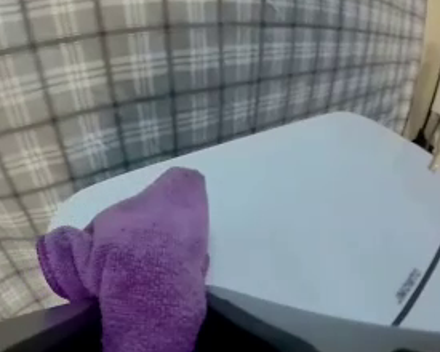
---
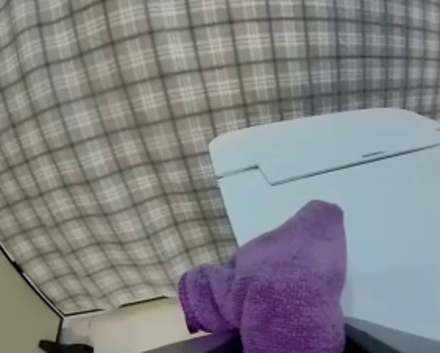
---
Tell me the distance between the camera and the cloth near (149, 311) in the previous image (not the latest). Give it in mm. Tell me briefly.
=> 71 mm from the camera.
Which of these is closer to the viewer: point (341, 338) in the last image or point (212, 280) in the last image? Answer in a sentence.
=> Point (341, 338) in the last image is closer.
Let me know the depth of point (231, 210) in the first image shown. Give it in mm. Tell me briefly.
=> Around 168 mm.
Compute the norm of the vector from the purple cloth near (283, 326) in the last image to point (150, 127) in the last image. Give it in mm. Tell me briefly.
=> Around 476 mm.
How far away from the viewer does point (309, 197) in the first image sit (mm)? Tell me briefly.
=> 188 mm.
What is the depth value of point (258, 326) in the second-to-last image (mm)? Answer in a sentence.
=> Its depth is about 70 mm.
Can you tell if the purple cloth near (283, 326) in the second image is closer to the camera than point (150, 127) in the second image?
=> yes
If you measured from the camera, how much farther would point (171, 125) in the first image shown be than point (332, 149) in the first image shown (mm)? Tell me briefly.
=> Estimated 65 mm.
